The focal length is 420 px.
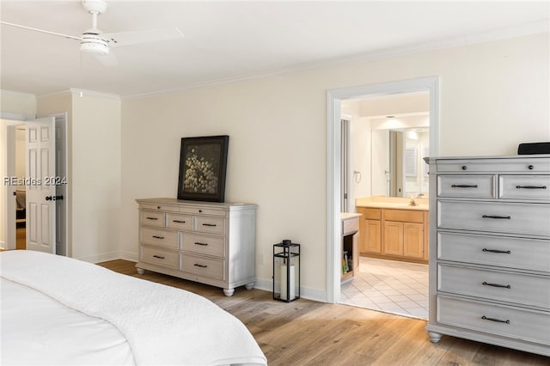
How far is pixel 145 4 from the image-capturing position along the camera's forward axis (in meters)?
2.83

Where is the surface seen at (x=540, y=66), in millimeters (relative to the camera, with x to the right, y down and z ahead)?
(2019, -884, 3207)

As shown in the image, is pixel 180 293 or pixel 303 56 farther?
pixel 303 56

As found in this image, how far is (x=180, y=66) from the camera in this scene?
4.49m

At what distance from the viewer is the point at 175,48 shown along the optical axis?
151 inches

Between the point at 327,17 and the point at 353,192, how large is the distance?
151 inches

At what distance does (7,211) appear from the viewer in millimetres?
7027

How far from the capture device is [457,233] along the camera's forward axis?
3156 millimetres

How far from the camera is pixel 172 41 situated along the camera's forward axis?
3625 millimetres

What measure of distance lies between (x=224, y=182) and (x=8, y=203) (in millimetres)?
4339

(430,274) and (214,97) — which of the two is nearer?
(430,274)

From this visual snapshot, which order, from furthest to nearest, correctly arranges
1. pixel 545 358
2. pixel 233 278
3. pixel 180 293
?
pixel 233 278
pixel 545 358
pixel 180 293

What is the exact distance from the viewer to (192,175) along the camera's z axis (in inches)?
210

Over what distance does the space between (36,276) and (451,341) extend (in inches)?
117

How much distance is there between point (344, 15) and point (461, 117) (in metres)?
1.33

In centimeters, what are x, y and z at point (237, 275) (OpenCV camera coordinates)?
(-41, 100, 458)

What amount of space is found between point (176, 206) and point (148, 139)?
151 cm

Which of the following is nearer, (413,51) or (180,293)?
(180,293)

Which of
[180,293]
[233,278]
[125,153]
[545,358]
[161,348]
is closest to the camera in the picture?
[161,348]

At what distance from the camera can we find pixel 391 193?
6.89 m

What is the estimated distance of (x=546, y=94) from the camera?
10.4ft

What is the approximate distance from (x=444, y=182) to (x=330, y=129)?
55.0 inches

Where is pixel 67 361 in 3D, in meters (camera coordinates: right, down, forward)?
(-0.73, 0.63, 1.49)
